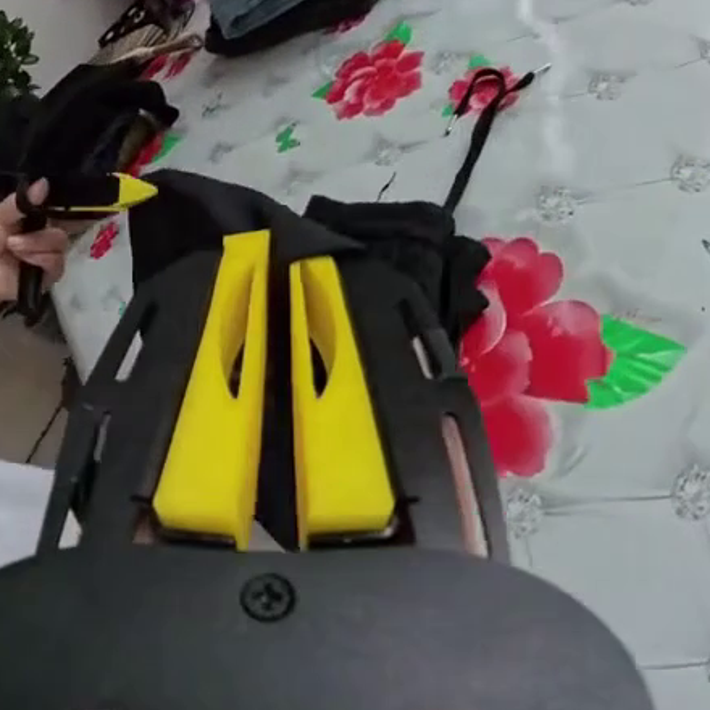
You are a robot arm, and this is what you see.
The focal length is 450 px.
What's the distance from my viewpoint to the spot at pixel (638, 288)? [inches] approx. 12.7 in
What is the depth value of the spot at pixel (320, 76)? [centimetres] approx. 59.2 cm
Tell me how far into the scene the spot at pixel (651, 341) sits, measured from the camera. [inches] approx. 12.1 in
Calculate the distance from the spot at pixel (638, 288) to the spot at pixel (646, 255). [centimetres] approx. 2.8 cm
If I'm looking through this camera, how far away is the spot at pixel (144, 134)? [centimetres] approx. 78.2 cm
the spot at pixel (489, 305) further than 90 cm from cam no
